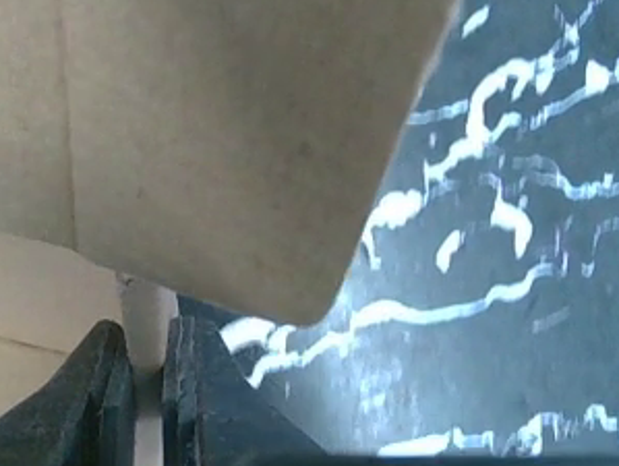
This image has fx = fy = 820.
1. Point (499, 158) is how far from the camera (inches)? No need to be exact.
10 in
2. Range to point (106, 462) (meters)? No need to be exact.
0.10 m
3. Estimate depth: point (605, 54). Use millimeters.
256 mm
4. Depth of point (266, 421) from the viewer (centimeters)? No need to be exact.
9 cm
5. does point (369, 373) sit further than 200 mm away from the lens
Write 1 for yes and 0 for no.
1
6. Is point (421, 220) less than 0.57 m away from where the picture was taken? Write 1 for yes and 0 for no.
1
